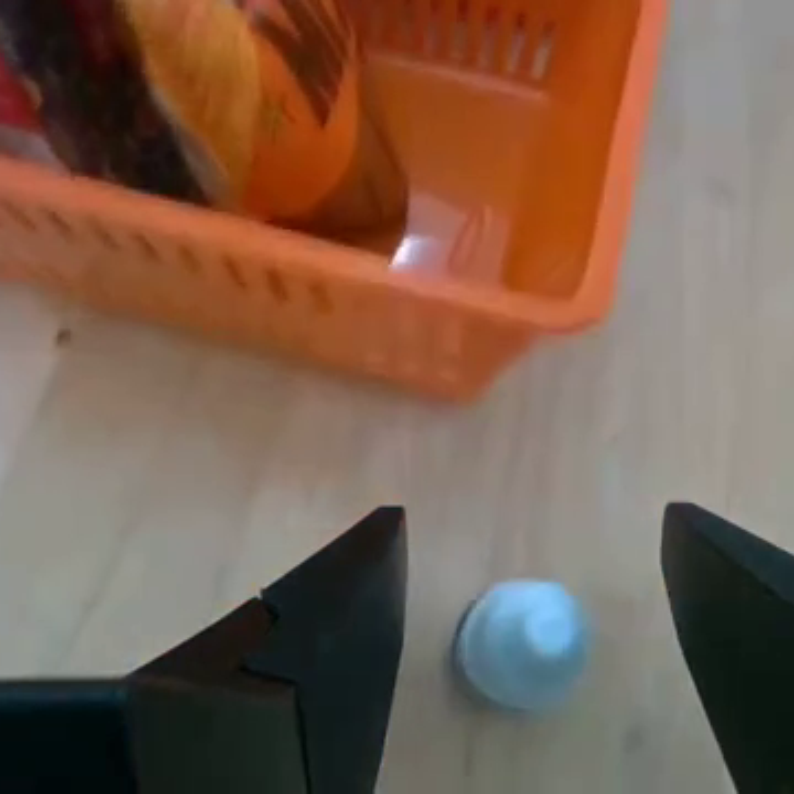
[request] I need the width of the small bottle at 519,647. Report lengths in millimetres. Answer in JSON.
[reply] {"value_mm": 23}
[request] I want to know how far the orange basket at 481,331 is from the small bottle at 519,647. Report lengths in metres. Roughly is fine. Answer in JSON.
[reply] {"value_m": 0.05}
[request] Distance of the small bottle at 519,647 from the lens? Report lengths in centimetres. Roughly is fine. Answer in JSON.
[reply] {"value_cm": 11}
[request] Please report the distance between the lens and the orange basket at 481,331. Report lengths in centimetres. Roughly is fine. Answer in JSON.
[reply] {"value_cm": 10}
